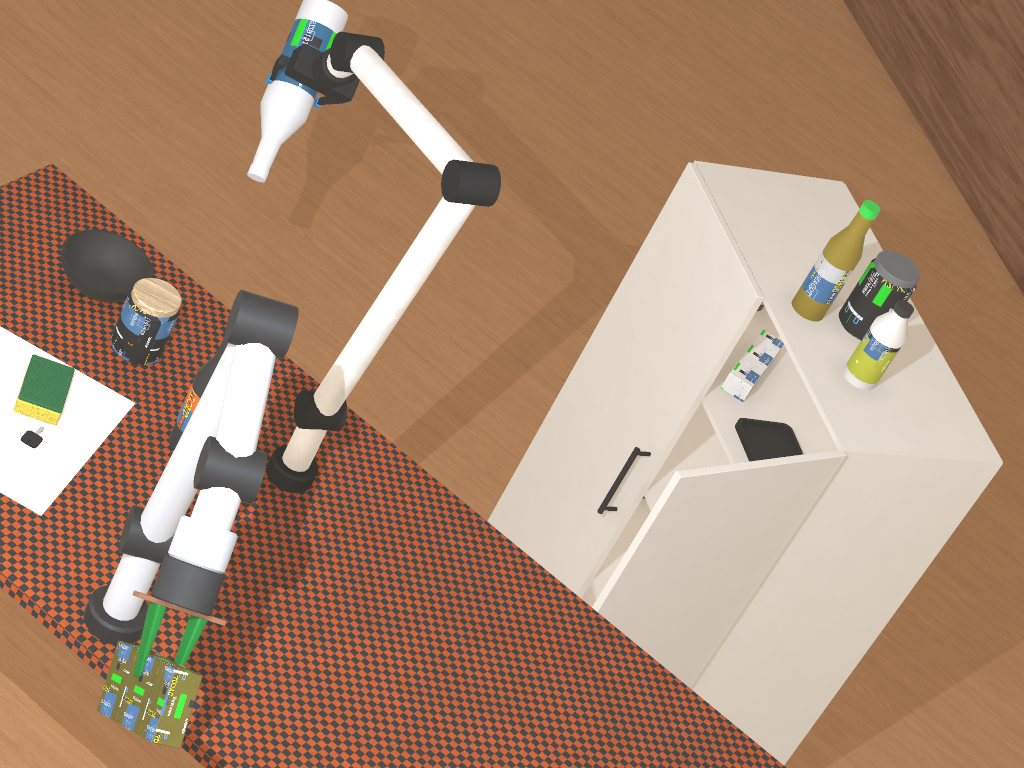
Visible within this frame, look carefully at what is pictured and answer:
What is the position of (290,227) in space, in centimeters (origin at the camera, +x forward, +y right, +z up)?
(552.3, -48.0, 33.9)

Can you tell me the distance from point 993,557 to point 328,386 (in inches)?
93.47

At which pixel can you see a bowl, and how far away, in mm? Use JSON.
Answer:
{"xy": [104, 264], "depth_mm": 4071}

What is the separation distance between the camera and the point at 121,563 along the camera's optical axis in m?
3.447

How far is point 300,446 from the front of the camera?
382.4 centimetres

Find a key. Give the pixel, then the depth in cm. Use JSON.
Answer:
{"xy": [32, 438], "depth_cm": 372.3}

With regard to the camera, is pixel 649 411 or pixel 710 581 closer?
pixel 710 581

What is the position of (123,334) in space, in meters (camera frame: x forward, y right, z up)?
(3.910, -0.596, 0.076)

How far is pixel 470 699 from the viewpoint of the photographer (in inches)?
145.58

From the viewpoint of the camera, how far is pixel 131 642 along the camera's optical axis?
3508 mm

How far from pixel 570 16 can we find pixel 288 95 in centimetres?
280.6

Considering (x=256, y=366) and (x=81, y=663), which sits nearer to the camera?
(x=256, y=366)

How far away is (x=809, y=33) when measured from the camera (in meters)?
7.122

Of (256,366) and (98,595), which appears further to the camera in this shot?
(98,595)

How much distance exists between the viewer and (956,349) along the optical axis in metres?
6.228

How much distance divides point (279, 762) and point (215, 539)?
0.523 m

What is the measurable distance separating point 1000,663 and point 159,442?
7.436 ft

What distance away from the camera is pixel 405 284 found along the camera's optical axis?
3.554m

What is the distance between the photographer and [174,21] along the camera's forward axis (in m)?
5.922
